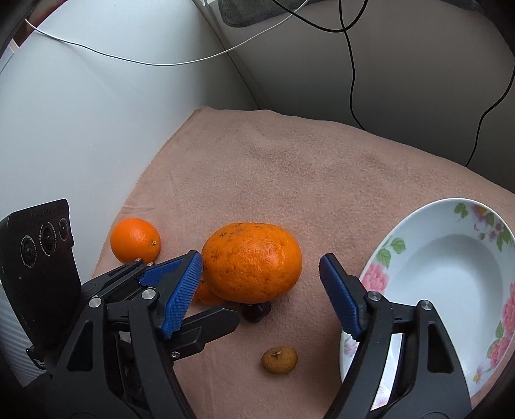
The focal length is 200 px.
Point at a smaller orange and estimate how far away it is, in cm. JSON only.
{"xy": [135, 238], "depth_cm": 19.8}
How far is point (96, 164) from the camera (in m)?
0.243
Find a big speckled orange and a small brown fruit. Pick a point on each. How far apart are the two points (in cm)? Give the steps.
Big speckled orange: at (253, 262), depth: about 10.7 cm
Small brown fruit: at (279, 360), depth: about 11.0 cm
Gap in the image plane: about 8.3 cm
Depth gap = 11.0 - 10.7 = 0.3 cm
Total distance = sqrt(gap in the image plane^2 + depth gap^2) = sqrt(8.3^2 + 0.3^2) = 8.3 cm
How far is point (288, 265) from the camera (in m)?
0.113
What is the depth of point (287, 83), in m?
0.349
